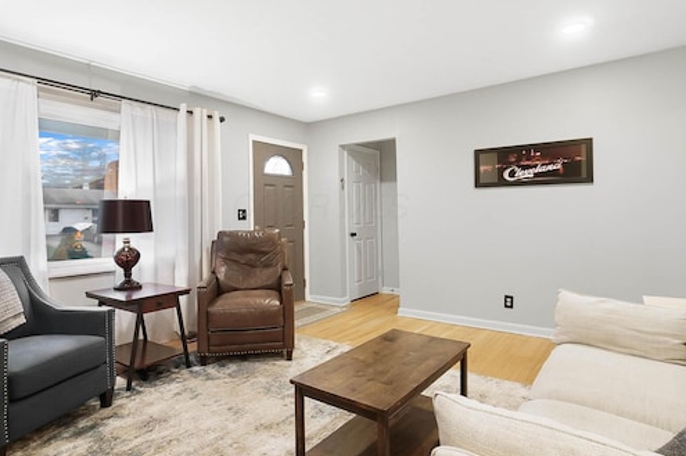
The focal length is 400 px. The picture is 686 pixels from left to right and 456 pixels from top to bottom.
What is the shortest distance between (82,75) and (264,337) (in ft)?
8.55

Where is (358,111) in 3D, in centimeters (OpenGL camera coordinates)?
(18, 145, -492)

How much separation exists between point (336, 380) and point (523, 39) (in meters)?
2.74

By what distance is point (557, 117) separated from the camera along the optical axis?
149 inches

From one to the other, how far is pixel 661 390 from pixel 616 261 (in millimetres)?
2253

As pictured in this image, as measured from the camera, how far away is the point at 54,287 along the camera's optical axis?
305 cm

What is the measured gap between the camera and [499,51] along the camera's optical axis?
10.5 ft

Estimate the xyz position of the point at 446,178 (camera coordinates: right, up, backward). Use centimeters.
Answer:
(111, 55, -440)

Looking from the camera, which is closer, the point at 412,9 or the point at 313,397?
the point at 313,397

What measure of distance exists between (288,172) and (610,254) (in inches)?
139

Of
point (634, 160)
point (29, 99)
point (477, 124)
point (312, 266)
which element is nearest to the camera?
point (29, 99)

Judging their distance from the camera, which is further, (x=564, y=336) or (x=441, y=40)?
(x=441, y=40)

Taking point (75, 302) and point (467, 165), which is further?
point (467, 165)

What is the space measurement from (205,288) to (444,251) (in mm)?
2543

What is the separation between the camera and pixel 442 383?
2800mm

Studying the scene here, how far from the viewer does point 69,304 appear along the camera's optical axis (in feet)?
10.3

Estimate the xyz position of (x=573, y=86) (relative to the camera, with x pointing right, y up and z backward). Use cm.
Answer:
(206, 128, -368)

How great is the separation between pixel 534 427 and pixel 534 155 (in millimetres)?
3622

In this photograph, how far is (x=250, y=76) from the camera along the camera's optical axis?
3570mm

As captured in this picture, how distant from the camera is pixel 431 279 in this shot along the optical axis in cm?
455

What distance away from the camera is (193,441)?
2.13 m

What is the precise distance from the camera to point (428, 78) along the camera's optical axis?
149 inches

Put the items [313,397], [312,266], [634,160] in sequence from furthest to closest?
[312,266] > [634,160] > [313,397]
